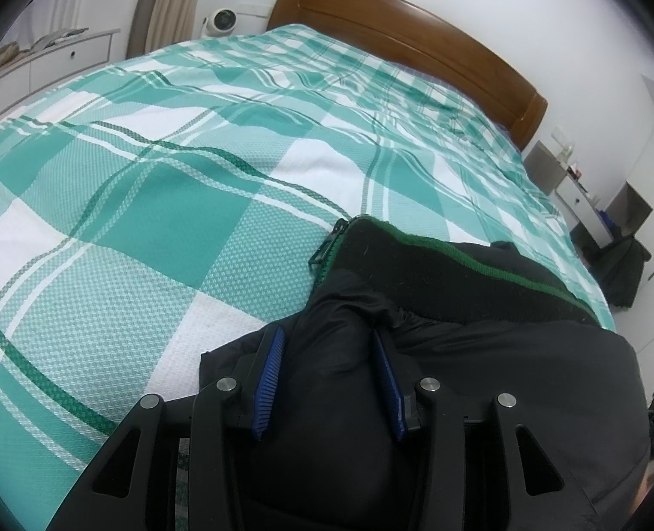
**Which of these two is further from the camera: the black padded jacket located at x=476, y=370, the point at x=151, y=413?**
The black padded jacket located at x=476, y=370

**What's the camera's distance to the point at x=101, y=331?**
2.9 inches

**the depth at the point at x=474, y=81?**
43.0 inches

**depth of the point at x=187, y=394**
3.0 inches

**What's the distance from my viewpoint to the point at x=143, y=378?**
2.9 inches

